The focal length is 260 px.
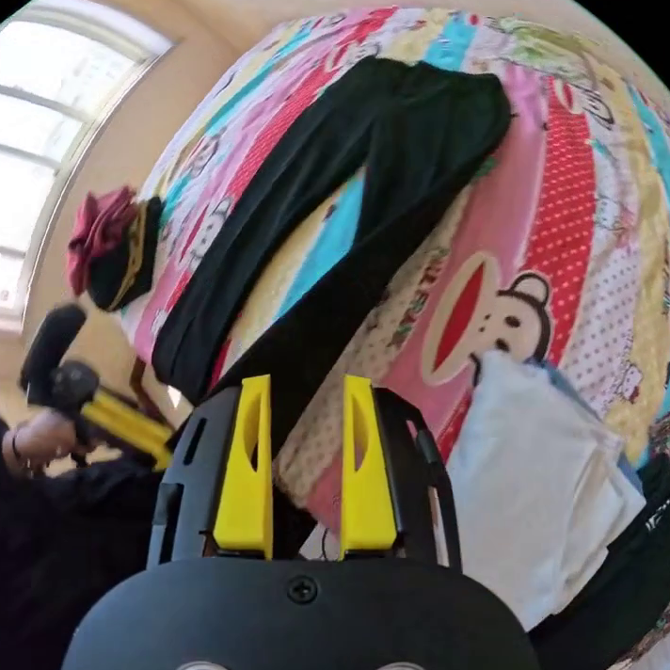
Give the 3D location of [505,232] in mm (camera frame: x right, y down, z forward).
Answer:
(252, -159, 339)

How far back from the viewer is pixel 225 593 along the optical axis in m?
0.031

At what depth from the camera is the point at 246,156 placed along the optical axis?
604mm

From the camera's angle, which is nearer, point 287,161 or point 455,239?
point 455,239

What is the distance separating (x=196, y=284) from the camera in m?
0.557

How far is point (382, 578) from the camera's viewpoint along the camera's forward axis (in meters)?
0.038

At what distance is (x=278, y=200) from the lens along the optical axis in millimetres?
503

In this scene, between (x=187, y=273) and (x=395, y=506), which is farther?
(x=187, y=273)

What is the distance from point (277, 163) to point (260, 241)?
210 mm

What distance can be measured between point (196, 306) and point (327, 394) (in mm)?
369

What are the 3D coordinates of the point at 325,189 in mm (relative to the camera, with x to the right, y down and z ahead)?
(-12, -277, 470)

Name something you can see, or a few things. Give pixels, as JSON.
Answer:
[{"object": "cartoon-print bed sheet", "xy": [603, 208]}]

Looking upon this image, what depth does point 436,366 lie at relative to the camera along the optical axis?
339 mm

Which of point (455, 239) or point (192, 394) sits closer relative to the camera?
point (455, 239)

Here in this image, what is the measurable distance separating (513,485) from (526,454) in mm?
35

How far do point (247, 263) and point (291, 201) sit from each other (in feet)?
0.482

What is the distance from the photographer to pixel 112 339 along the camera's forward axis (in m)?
1.550

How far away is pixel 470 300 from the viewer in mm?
341
